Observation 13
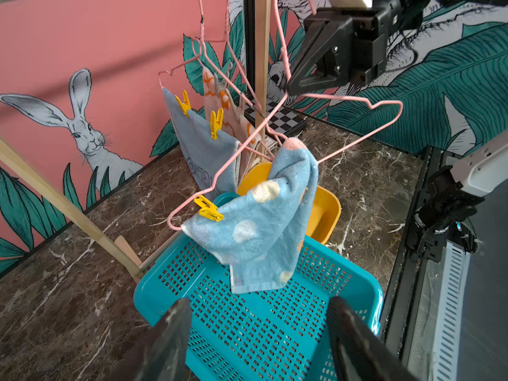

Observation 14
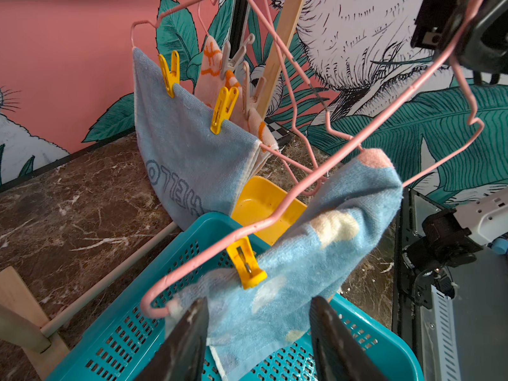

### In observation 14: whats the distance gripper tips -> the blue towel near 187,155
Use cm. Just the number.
27.7

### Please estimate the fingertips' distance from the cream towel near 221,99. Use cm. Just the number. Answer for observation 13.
43.5

